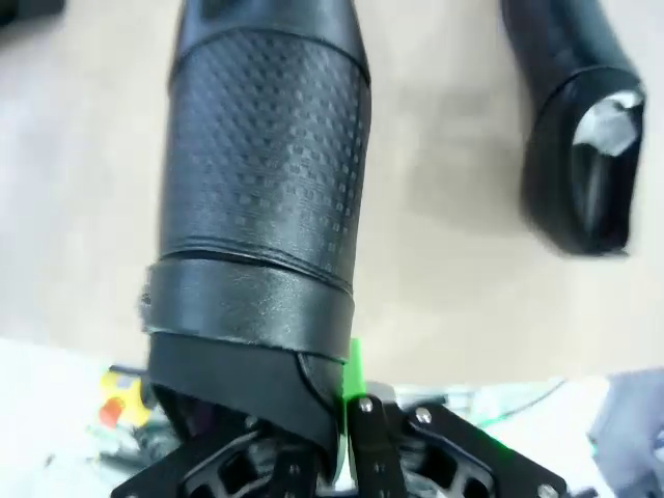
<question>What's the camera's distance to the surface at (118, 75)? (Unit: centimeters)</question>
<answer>Depth: 26 centimeters.</answer>
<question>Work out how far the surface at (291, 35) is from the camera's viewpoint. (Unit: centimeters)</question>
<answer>It's about 10 centimeters away.</answer>
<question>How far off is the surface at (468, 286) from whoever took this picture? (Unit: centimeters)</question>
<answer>Roughly 30 centimeters from the viewpoint.</answer>
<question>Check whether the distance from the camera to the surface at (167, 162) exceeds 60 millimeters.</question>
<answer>Yes.</answer>
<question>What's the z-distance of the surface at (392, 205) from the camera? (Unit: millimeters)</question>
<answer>Estimated at 284 millimeters.</answer>
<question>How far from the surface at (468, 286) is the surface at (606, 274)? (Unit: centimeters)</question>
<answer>It comes to 14 centimeters.</answer>
